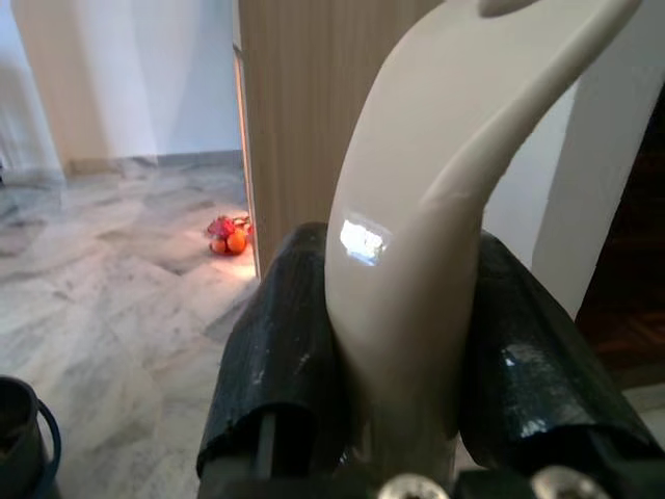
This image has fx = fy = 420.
The spot at pixel (46, 455): more than 160 centimeters from the lens or not?
A) No
B) Yes
A
Of the spot at pixel (347, 378) and the spot at pixel (285, 119), which has the smaller depth?
A) the spot at pixel (347, 378)
B) the spot at pixel (285, 119)
A
Who is nearer to the camera, the spot at pixel (244, 465) or the spot at pixel (287, 198)?
A) the spot at pixel (244, 465)
B) the spot at pixel (287, 198)
A
How far off is the spot at pixel (374, 28) from whoever took this picture?
A) 88.7 centimeters
B) 23.1 centimeters
C) 45.2 centimeters
D) 11.8 centimeters
A
Depth to the spot at pixel (153, 414), please.
A) 102.5 centimeters
B) 48.2 centimeters
A
what's the real distance the spot at pixel (46, 455) to the spot at pixel (374, 28)
A) 148.2 centimeters
B) 102.8 centimeters
B
